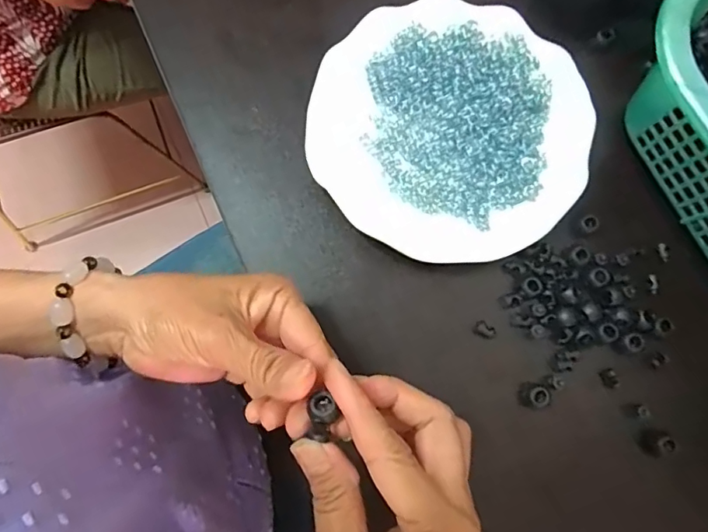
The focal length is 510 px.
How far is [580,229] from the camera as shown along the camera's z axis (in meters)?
0.35

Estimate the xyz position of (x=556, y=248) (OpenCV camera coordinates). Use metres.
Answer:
(0.134, -0.012, 0.346)

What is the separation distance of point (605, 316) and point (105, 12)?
735mm

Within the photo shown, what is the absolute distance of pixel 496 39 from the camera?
35.3 centimetres

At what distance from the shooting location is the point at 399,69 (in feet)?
1.15

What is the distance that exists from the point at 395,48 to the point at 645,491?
42.9cm

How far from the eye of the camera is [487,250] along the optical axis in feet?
1.09

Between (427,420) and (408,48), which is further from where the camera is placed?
(408,48)

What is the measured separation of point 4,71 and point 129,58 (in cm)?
16.1

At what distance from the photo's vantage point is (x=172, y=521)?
258 millimetres

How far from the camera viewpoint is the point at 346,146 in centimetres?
34.5

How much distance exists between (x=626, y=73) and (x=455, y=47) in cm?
13.3

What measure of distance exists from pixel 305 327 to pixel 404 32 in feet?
0.73

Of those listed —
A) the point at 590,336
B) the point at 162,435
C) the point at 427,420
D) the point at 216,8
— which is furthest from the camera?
the point at 216,8

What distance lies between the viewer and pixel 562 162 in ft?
1.13

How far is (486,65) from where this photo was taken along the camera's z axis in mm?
349

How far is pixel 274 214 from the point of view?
34.4 cm

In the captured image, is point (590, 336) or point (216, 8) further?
point (216, 8)

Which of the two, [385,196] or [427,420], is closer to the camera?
[427,420]

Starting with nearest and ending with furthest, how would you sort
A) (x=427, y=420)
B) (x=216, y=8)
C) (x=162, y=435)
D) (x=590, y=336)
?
1. (x=427, y=420)
2. (x=162, y=435)
3. (x=590, y=336)
4. (x=216, y=8)

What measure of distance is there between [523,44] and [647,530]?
416 millimetres

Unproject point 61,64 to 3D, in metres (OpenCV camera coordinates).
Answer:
(-0.396, -0.272, 0.666)

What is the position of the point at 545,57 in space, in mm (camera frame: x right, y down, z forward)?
(132, -144, 352)
